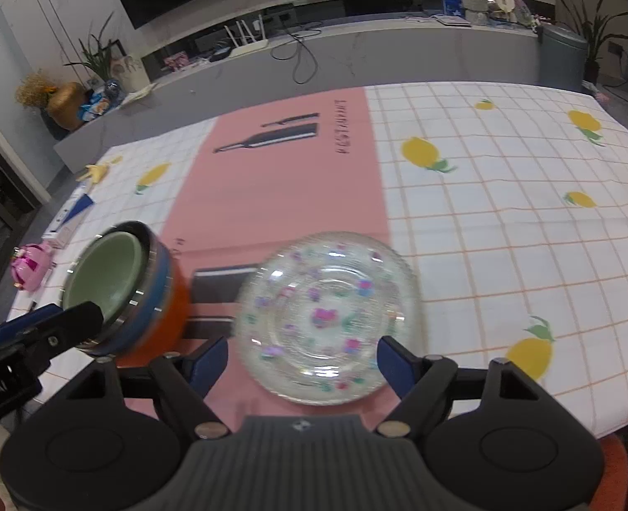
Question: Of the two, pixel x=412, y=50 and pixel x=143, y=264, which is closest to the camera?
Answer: pixel x=143, y=264

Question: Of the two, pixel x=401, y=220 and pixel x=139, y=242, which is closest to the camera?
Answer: pixel x=139, y=242

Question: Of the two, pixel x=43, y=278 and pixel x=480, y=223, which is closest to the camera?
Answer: pixel x=480, y=223

